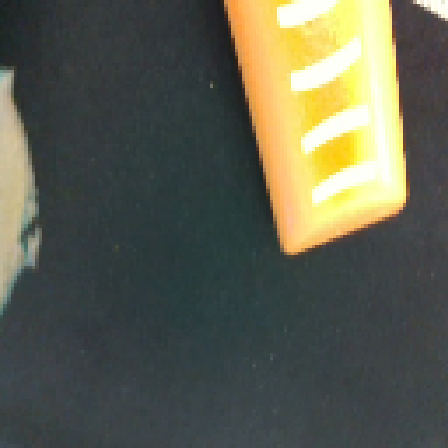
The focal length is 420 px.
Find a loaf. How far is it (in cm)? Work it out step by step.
Location: (327, 110)
Edge pixels: (254, 128), (401, 114)
Apparent span = sqrt((401 - 254)^2 + (128 - 114)^2) = 148 px
Actual span ≈ 4.5 cm
Distance = focal length * actual span / apparent span = 420 * 4.5 / 148 = 12.8 cm
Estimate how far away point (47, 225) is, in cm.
16.4
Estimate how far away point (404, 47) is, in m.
0.14
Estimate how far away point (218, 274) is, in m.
0.17
